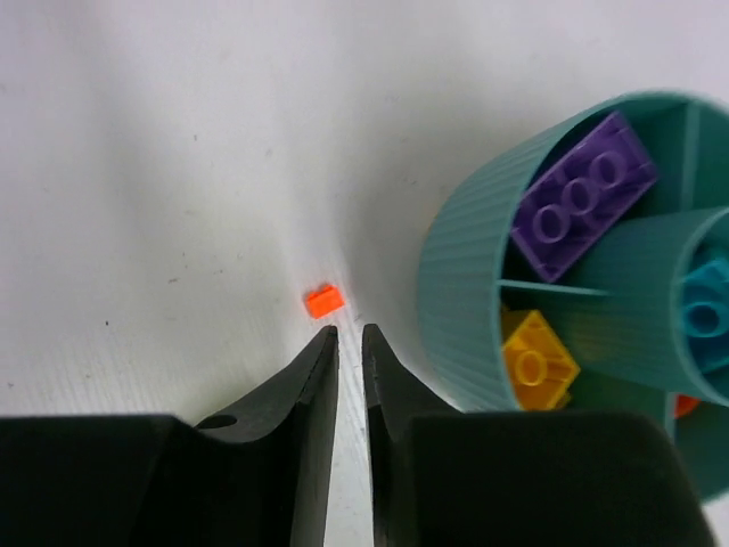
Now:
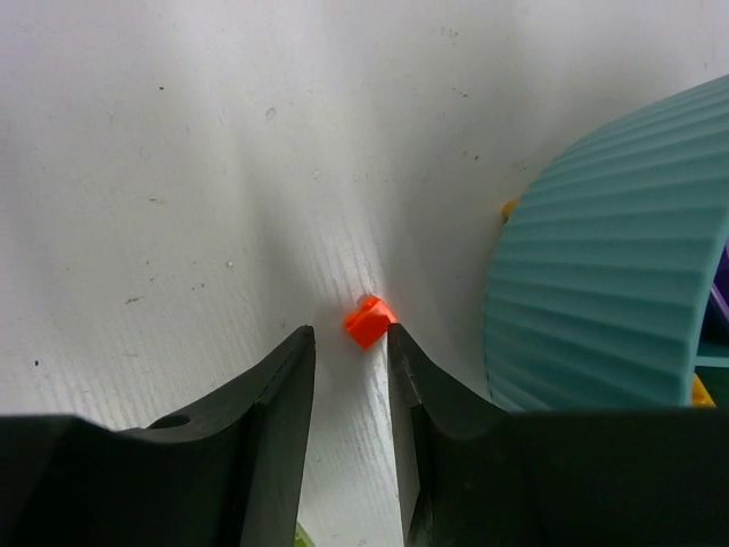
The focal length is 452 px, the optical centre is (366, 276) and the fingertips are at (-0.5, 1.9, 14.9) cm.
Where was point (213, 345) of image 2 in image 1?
[227, 313]
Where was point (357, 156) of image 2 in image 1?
[328, 183]
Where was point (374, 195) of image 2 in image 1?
[340, 210]
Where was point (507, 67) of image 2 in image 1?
[437, 118]
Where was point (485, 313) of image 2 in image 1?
[419, 299]
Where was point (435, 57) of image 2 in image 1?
[384, 114]
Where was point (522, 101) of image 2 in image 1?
[448, 141]
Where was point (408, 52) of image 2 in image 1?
[364, 111]
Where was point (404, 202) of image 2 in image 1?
[362, 215]
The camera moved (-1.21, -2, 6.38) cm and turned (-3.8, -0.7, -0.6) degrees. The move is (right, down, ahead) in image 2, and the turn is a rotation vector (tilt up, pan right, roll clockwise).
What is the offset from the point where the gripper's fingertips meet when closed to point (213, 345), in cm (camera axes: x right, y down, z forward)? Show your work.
Match in image 1: (227, 313)
Lens distortion: small
Without the rotation = (227, 313) rotated by (3.8, 0.7, 0.6) degrees = (233, 281)
Shift in y = 281 - 345 = -64 px
Pixels from centre = 281 - 276 = 5 px
Depth = (focal length × move down - pixels from centre × move ahead) / shift = (452 × (-2) - 5 × 6.38) / (-64) = (-904 - 31.9) / (-64) = -935.9 / (-64) = 14.6 cm
Right of the camera = (x - centre x) × depth / focal length = (213 - 366) × 14.6 / 452 = -4.9 cm
Down from the camera = (y - centre y) × depth / focal length = (345 - 276) × 14.6 / 452 = 2.2 cm
From the fingertips = (right, down, depth) - fingertips = (-4.9, 2.2, 14.6) - (-0.5, 1.9, 14.9) = (-4.4, 0.3, -0.3) cm
If I closed now, would that point be between the fingertips? maybe
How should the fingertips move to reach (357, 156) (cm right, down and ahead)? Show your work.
Match in image 1: (328, 183)
Lens distortion: small
Without the rotation = (328, 183) rotated by (3.8, 0.7, 0.6) degrees = (334, 151)
Shift in x = 334 - 357 = -23 px
Pixels from centre = 334 - 366 = -32 px
Depth = (focal length × move right - pixels from centre × move ahead) / shift = (452 × (-1.21) - (-32) × 6.38) / (-23) = (-546.92 - (-204.16)) / (-23) = -342.76 / (-23) = 14.9 cm
Right of the camera = (x - centre x) × depth / focal length = (357 - 366) × 14.9 / 452 = -0.3 cm
Down from the camera = (y - centre y) × depth / focal length = (156 - 276) × 14.9 / 452 = -4.0 cm
From the fingertips = (right, down, depth) - fingertips = (-0.3, -4.0, 14.9) - (-0.5, 1.9, 14.9) = (0.2, -5.9, 0.0) cm
If I closed now, would that point be between the fingertips? no
